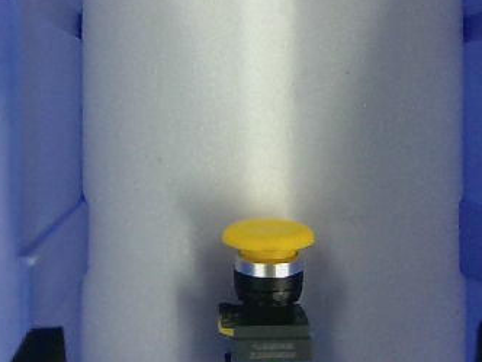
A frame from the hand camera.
Determine how far the end effector tips are from the yellow-capped push-button located at [267, 242]. Answer: 11.6 centimetres
